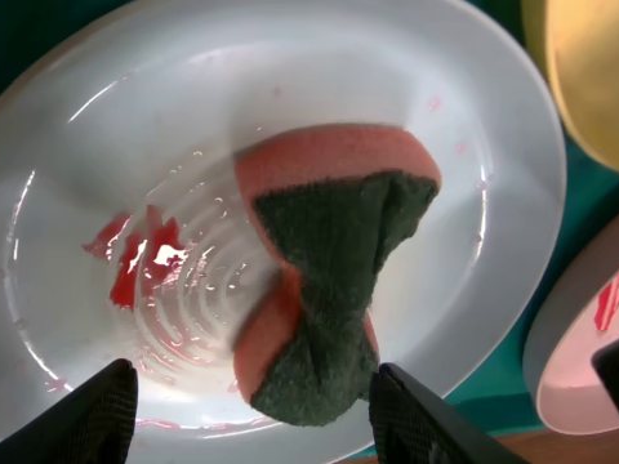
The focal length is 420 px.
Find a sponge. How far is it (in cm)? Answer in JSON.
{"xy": [338, 181], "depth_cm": 9.8}
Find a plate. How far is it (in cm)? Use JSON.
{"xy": [186, 77], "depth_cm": 10.3}
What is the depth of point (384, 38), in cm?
10.9
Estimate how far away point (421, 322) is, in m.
0.177
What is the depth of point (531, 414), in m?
0.239
